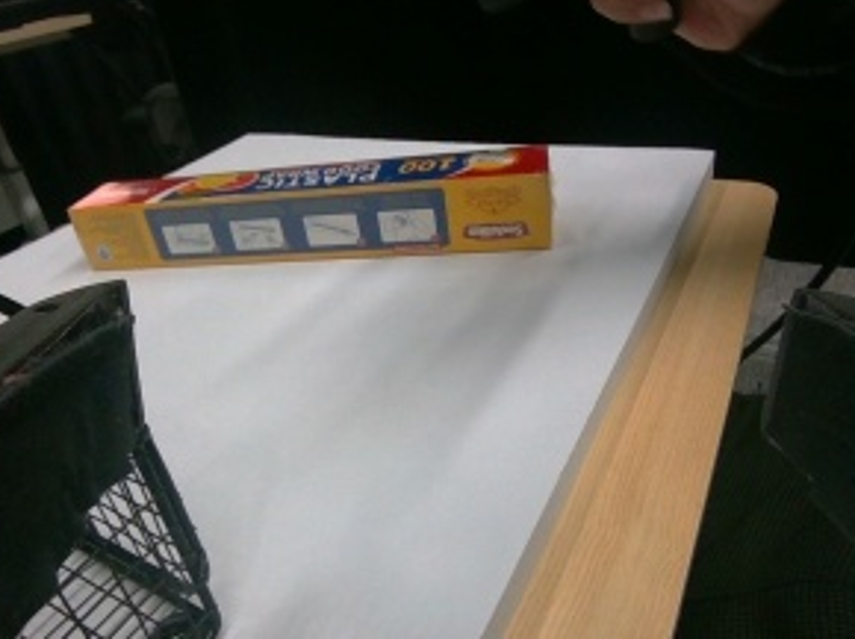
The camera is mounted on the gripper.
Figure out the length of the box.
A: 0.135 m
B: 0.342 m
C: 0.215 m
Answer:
B
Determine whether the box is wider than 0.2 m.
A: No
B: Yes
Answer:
A
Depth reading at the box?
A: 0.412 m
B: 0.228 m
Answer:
A
